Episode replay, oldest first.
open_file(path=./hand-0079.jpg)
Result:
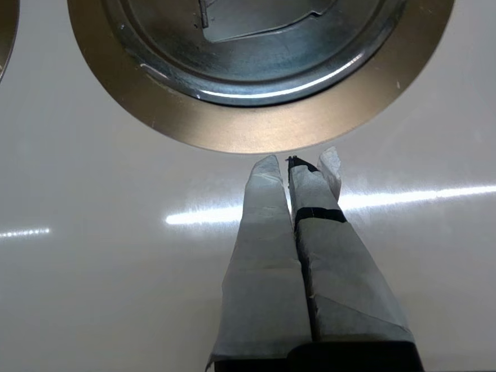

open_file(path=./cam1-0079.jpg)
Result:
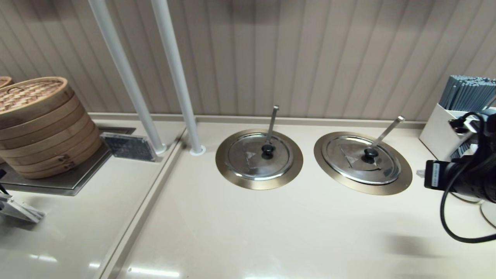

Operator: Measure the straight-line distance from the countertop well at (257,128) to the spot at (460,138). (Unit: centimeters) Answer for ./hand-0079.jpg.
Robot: 14.2cm
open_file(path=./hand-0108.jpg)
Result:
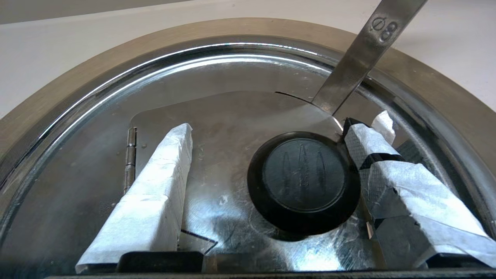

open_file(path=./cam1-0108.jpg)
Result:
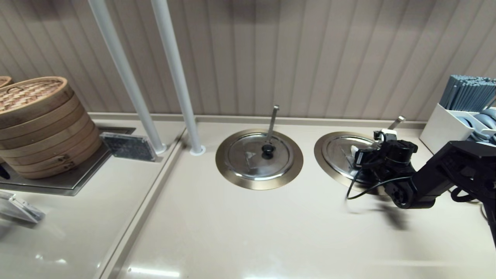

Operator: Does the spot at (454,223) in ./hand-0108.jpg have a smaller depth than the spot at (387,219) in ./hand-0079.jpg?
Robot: yes
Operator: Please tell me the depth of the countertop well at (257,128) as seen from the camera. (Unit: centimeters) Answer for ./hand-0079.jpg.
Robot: 26.1cm
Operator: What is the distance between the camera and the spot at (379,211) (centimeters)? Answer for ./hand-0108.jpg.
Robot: 8.7cm
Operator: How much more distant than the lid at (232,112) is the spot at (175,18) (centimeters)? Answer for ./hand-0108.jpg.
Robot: 5.8cm
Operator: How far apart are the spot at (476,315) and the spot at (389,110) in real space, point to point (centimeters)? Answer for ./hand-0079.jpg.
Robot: 15.0cm
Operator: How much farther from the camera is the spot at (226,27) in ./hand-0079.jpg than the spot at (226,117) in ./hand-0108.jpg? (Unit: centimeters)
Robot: 12.3cm
